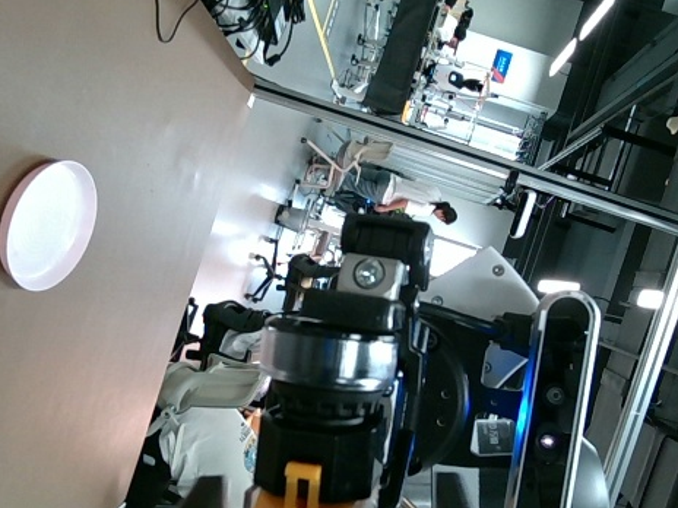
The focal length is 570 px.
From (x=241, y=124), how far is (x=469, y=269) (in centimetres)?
128.0

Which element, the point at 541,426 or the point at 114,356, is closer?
the point at 541,426

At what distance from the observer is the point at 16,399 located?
865 millimetres

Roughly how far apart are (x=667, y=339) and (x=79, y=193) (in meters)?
1.364

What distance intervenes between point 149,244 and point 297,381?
1.063 metres

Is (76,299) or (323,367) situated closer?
(323,367)

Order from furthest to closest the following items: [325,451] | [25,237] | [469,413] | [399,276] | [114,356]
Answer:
1. [114,356]
2. [25,237]
3. [469,413]
4. [399,276]
5. [325,451]

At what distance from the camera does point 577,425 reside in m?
0.248

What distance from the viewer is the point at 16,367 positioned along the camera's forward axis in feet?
2.760

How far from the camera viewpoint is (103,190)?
931mm

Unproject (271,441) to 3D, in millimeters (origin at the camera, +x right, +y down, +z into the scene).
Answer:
(-21, 60, 178)

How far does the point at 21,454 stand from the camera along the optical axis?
0.922 metres

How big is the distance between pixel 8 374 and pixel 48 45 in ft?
1.497

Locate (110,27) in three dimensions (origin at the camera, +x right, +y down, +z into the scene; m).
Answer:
(-0.318, -0.316, 0.820)

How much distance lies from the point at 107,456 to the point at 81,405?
27.1 centimetres

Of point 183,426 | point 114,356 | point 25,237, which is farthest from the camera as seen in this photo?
point 183,426

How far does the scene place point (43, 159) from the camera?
76.2 centimetres

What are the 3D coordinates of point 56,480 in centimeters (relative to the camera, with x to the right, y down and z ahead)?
(-53.6, 43.2, 107.1)

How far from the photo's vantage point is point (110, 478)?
1.335m

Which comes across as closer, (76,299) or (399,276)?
(399,276)

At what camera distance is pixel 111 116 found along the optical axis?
890 millimetres

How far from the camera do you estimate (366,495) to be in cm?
17.8

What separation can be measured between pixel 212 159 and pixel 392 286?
3.998ft
